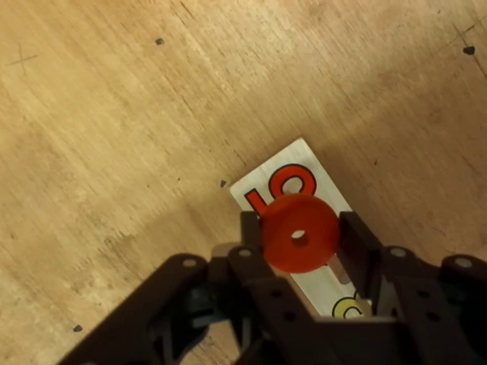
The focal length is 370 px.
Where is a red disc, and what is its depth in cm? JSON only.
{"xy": [306, 258], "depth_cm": 16.3}
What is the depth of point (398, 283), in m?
0.101
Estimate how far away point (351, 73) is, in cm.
22.0
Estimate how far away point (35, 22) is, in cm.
22.0
